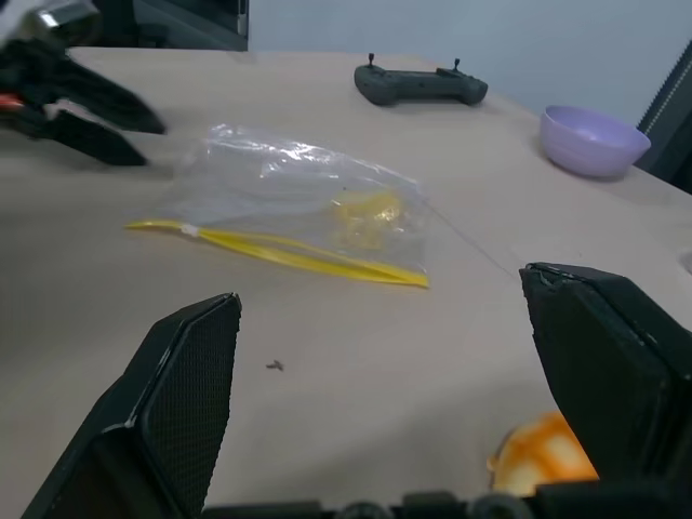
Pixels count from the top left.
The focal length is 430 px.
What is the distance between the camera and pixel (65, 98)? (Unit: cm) Pixel (65, 98) sits about 30 centimeters away.
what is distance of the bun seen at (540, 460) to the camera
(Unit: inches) It's roughly 8 inches from the lens.
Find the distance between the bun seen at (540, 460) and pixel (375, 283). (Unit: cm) Roughly 15 centimeters in a straight line.
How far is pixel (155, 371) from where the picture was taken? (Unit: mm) About 66 millimeters.
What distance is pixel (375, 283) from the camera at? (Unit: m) It's 0.30 meters away.
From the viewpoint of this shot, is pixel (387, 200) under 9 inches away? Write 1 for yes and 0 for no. 0
